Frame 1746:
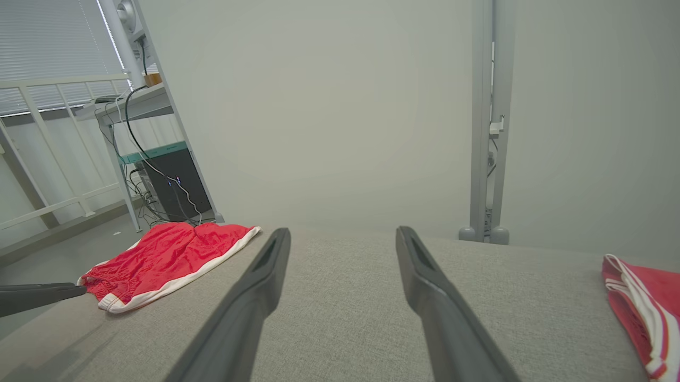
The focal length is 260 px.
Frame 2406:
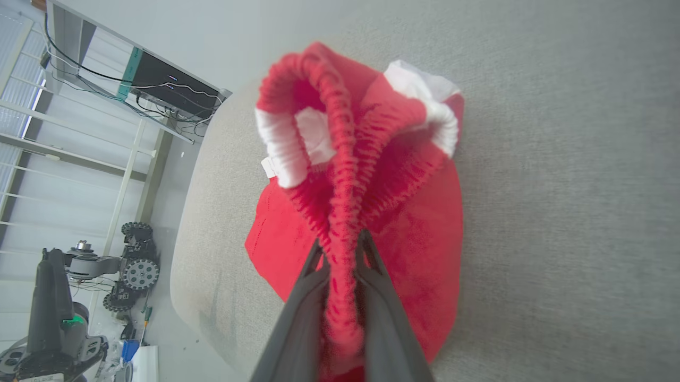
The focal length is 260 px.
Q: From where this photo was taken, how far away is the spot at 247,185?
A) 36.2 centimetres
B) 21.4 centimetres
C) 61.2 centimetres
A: A
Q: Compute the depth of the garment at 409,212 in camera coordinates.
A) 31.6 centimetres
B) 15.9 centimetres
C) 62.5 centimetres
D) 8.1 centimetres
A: B
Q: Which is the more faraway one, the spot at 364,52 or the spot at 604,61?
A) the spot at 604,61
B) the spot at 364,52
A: B
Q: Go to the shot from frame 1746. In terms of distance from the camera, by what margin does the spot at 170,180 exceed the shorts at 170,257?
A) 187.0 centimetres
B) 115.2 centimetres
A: B
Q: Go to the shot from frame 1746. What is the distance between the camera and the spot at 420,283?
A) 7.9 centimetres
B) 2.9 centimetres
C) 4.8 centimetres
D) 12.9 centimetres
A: A
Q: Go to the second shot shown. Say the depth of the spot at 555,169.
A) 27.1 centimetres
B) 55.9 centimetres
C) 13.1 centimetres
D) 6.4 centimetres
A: C
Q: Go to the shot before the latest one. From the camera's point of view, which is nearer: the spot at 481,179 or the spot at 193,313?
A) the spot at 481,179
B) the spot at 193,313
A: B
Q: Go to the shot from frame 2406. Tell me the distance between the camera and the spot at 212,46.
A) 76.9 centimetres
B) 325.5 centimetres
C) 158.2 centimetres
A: A
